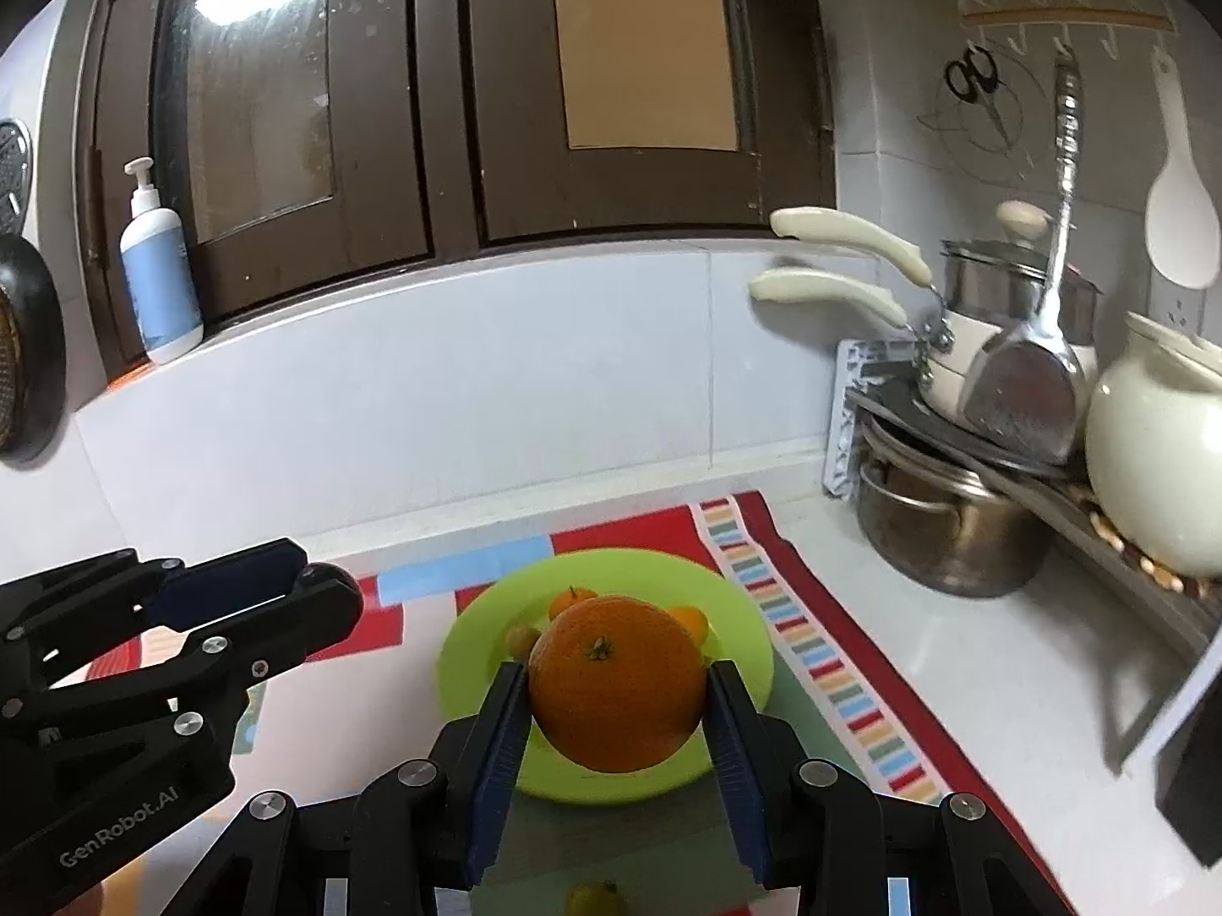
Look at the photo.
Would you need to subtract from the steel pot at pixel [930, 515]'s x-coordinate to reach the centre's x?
yes
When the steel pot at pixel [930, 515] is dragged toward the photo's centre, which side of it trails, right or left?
right
